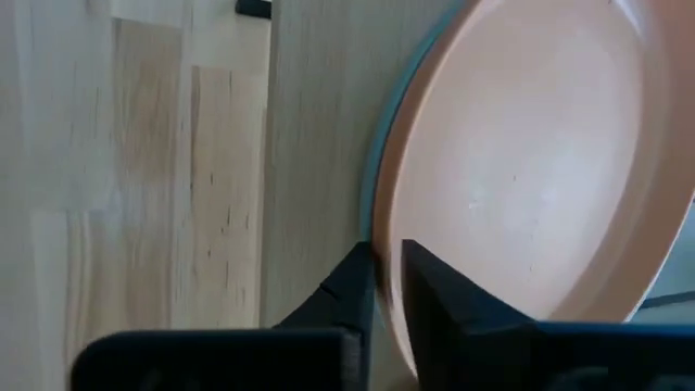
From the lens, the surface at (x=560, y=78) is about 13.6 cm away.
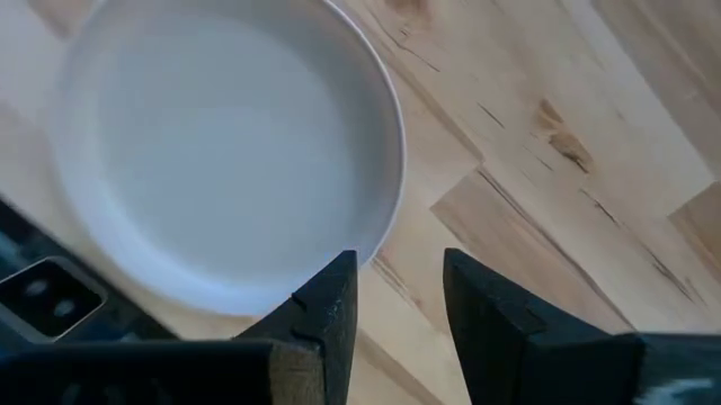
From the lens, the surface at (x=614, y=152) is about 20.8 cm away.
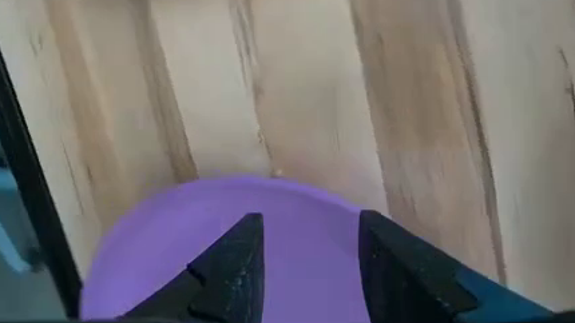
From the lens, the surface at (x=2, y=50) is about 22.4 cm away.
